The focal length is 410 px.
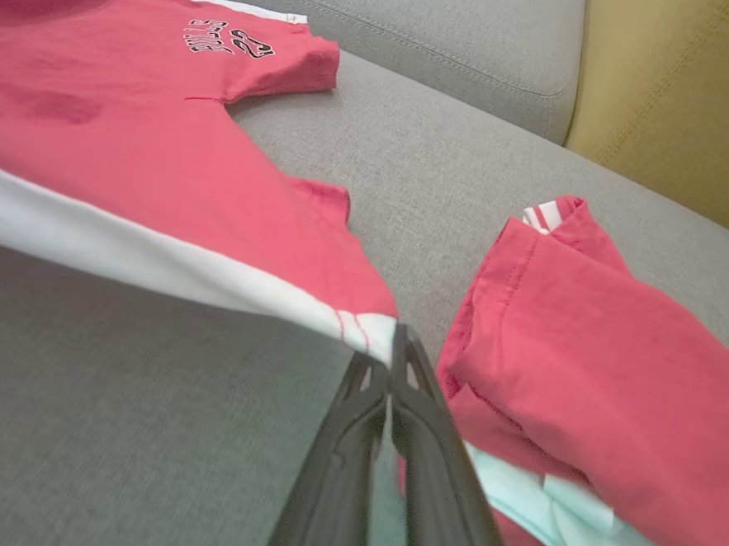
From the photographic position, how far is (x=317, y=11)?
0.498 m

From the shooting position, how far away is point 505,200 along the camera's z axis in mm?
264

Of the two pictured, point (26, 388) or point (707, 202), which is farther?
point (707, 202)

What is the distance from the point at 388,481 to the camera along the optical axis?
0.149 meters

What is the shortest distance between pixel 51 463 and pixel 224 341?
0.071 metres

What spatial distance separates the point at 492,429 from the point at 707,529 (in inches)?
3.47

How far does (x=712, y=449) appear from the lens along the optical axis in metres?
0.151

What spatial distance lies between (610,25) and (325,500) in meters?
0.705

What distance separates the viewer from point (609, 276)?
18.8cm

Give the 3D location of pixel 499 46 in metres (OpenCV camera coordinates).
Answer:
(0.161, -0.269, 0.494)

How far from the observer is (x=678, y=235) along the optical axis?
0.307 metres

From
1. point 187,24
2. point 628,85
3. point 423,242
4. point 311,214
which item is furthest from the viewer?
point 628,85

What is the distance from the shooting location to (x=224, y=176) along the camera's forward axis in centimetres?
19.4

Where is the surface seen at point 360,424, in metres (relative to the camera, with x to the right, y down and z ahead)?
(-0.001, 0.028, 0.074)

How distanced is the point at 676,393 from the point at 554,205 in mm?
116

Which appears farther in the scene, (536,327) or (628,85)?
(628,85)

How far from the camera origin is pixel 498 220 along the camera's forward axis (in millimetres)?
248

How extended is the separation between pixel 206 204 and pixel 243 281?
9.4 cm

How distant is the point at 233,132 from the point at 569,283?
7.18 inches

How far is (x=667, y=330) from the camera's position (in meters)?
0.177

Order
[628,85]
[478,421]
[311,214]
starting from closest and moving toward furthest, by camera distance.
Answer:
[478,421] → [311,214] → [628,85]

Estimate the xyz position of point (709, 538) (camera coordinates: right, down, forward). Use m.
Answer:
(0.126, 0.097, 0.130)

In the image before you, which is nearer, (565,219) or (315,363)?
(315,363)
